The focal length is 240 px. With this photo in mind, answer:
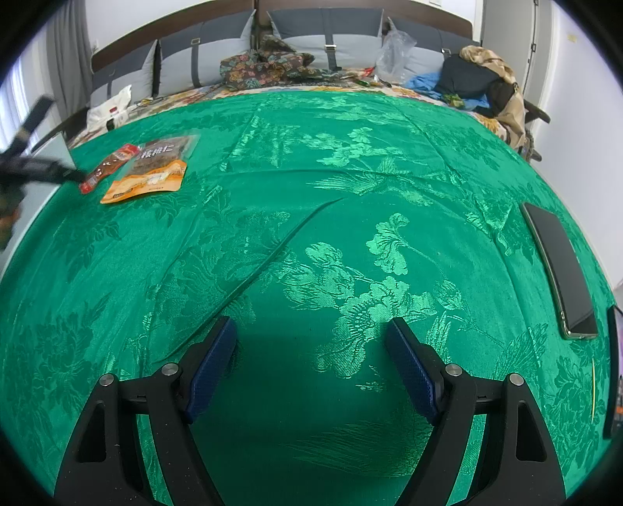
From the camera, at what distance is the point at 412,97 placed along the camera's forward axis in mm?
718

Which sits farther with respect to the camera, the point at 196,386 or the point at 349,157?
the point at 349,157

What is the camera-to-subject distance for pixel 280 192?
0.627ft

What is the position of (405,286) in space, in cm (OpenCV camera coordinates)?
(5.8, 1.7, 13.5)

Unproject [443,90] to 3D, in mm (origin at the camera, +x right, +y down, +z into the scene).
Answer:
(610, -752, 760)

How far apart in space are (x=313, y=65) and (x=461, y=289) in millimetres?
1169

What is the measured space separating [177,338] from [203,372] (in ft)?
0.178

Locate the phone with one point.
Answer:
(561, 269)

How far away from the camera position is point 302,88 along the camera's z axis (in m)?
0.707

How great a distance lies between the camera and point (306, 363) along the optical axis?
0.110 meters

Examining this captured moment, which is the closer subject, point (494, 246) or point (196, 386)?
point (196, 386)

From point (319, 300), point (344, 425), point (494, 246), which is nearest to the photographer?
point (344, 425)

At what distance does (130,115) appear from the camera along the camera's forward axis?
766 mm

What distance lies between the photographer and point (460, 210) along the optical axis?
0.585 ft

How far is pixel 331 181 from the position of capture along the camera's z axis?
20.0 centimetres

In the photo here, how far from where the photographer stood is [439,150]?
0.834ft

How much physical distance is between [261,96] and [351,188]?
362mm

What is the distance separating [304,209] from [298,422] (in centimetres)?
14.0
